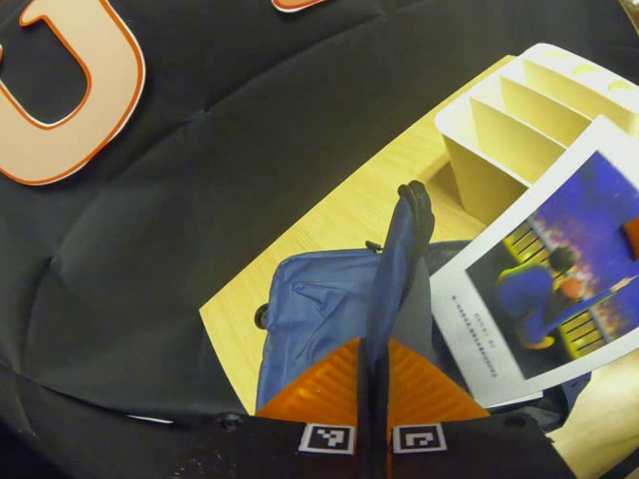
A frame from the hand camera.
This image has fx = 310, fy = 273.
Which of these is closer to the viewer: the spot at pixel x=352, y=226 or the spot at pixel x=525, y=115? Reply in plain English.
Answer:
Looking at the spot at pixel x=352, y=226 and the spot at pixel x=525, y=115, what sits nearer the lens is the spot at pixel x=525, y=115.
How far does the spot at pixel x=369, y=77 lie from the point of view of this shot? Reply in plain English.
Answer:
From the lens, the spot at pixel x=369, y=77 is about 45.9 cm away.
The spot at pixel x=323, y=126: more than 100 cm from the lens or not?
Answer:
no
